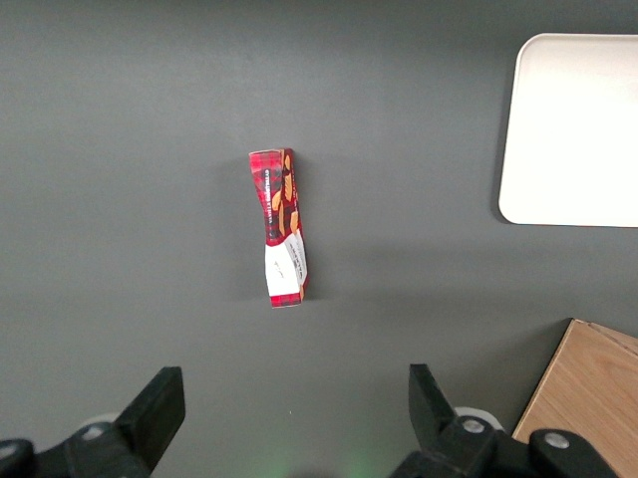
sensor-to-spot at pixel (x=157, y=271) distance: 62.6 centimeters
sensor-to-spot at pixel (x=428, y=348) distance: 64.3 centimeters
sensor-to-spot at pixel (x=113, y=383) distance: 67.4 centimeters
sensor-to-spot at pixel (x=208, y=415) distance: 68.3 centimeters
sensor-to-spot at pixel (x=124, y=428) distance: 11.1 centimeters
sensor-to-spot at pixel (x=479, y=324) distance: 63.1 centimeters
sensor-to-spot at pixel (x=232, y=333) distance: 64.7 centimeters
